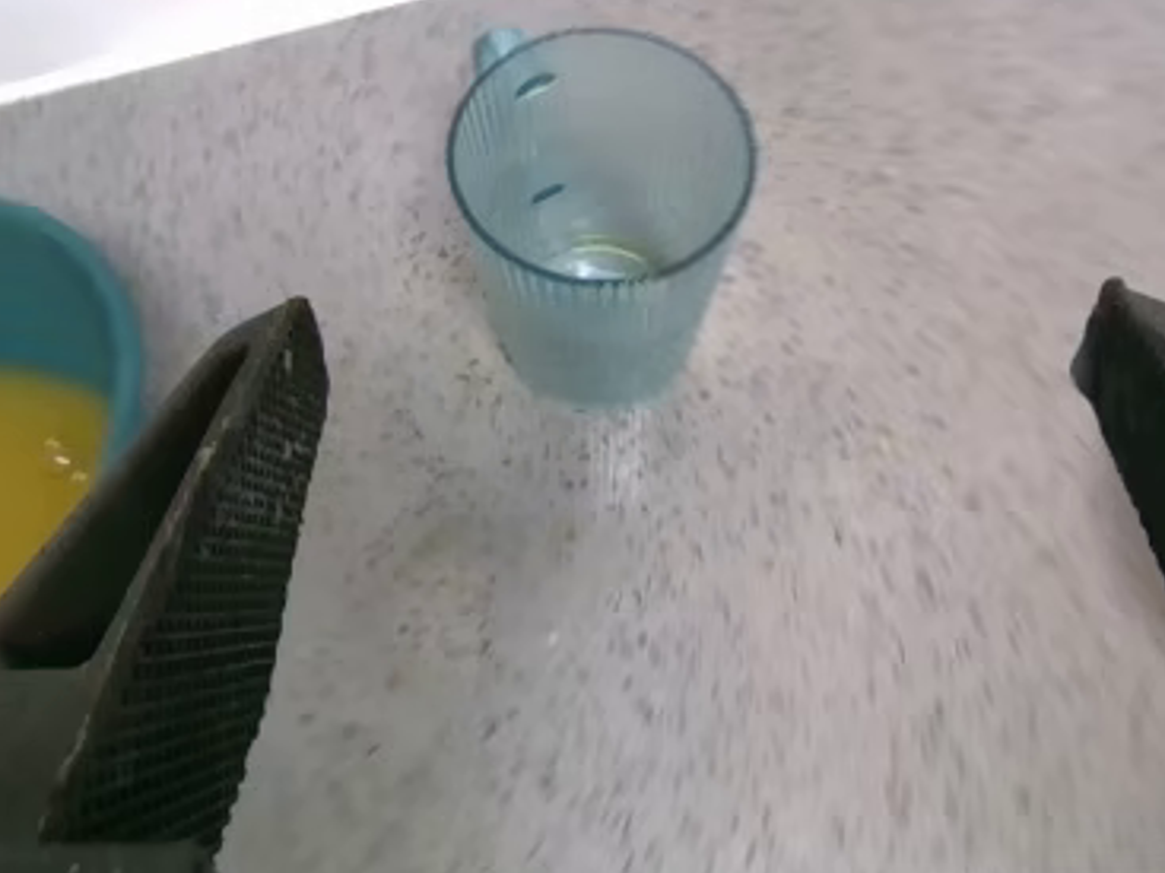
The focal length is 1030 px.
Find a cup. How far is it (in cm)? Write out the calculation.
Position in the image: (601, 131)
Edge pixels: (601, 30), (601, 404)
Apparent size = 404 - 30 = 374 px
True size ≈ 12.5 cm
Depth = focal length × true size / apparent size = 1030 × 12.5 / 374 = 34.4 cm
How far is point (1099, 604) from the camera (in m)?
0.34
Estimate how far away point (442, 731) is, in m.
0.33
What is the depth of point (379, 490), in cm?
35.7
